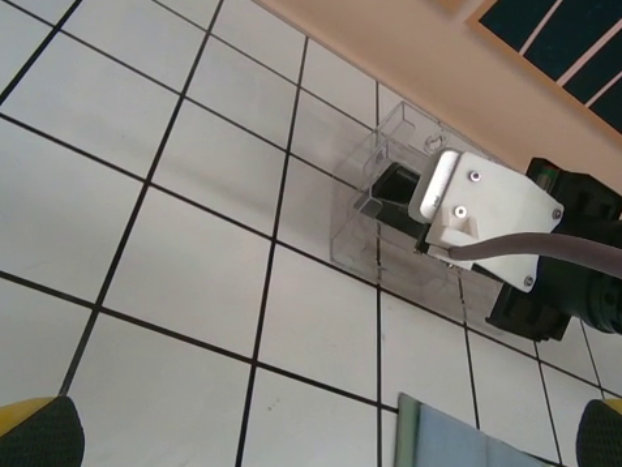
**Question:** How far away from the viewer does the spot at (376, 317) sit in centimeters? Answer in a sentence.
**Answer:** From the lens, the spot at (376, 317) is about 40.4 cm away.

**Question:** Judge whether the spot at (477, 200) lies more than 50 cm away from the camera.
**Answer:** no

**Question:** At what distance from the camera does the spot at (530, 151) appear in centimeters? Answer in a sentence.
**Answer:** The camera is separated from the spot at (530, 151) by 72.0 cm.

**Question:** Do you think the spot at (67, 39) or the spot at (483, 290) is closer to the camera? Answer in a sentence.
**Answer:** Between the spot at (483, 290) and the spot at (67, 39), the nearer to the camera turns out to be the spot at (67, 39).

**Question:** Camera distance of the spot at (360, 268) in centimeters? Tell me briefly.
**Answer:** The spot at (360, 268) is at a depth of 42.3 cm.

**Question:** So how far away from us is the spot at (378, 213) in this picture in centimeters? Answer in a sentence.
**Answer:** Looking through the camera, the spot at (378, 213) is about 40.8 cm away.

**Question:** What's the straight distance from the spot at (378, 213) over to the spot at (483, 290) in centimeters? Answer in a sentence.
**Answer:** distance from the spot at (378, 213) to the spot at (483, 290) is roughly 16.8 cm

